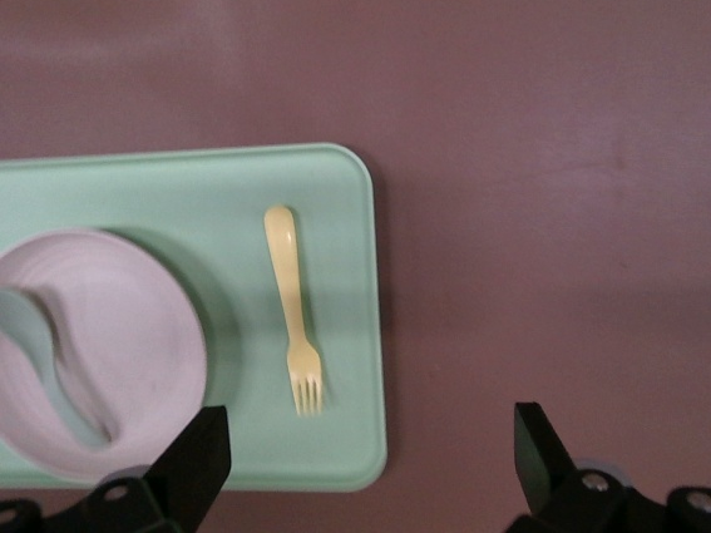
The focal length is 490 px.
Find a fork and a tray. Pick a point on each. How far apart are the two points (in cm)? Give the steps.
Fork: pixel (280, 225), depth: about 36.1 cm
Tray: pixel (191, 206), depth: about 36.9 cm
Difference in the image plane: about 7.2 cm
Depth difference = 36.9 - 36.1 = 0.8 cm
Straight-line distance = sqrt(difference in the image plane^2 + depth difference^2) = sqrt(7.2^2 + 0.8^2) = 7.2 cm
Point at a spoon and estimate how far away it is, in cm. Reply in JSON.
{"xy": [23, 322], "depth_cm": 37.4}
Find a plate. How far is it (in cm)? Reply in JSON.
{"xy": [132, 356], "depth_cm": 38.4}
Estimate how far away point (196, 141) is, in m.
0.367
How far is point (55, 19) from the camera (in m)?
0.367
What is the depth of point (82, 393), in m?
0.390
